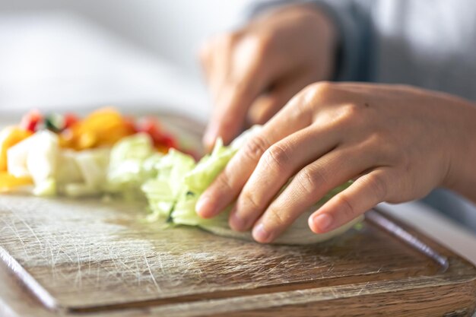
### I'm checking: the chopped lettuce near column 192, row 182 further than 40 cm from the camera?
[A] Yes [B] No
A

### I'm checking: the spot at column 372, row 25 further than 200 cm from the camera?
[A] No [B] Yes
A

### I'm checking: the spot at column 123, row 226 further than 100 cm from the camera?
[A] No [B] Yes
A

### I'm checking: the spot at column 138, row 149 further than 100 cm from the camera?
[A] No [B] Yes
A

